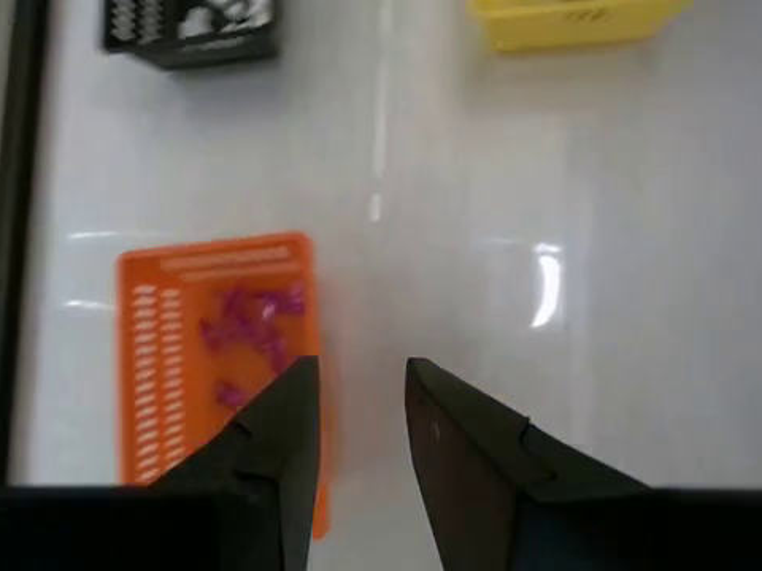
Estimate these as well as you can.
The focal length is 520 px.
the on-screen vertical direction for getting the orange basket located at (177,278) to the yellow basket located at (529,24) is up
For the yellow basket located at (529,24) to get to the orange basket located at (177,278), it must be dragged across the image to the left.
